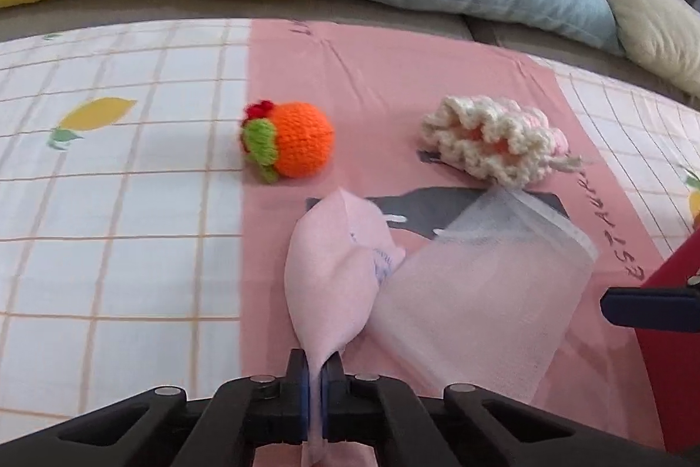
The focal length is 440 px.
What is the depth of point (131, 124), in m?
0.26
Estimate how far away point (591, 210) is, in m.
0.27
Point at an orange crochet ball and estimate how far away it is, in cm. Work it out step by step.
Position in the image: (305, 131)
Edge pixels: (298, 102), (307, 176)
Size in pixels = √((307 - 298)² + (176 - 102)²) = 75 px
Real size ≈ 4.1 cm
Depth = focal length × real size / size in pixels = 440 × 4.1 / 75 = 24.1 cm
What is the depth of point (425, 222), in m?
0.24
